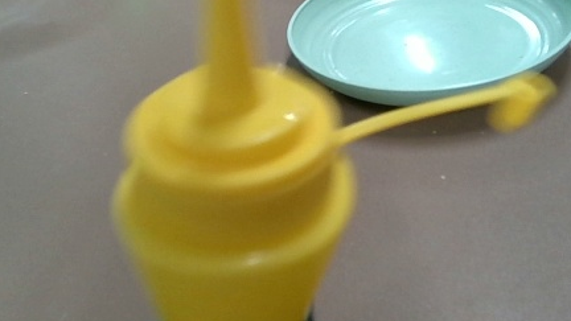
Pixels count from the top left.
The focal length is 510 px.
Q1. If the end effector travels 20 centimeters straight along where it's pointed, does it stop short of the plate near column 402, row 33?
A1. Yes

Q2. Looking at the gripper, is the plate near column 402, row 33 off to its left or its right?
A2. Right

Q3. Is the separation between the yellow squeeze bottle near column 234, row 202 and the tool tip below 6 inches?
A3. Yes

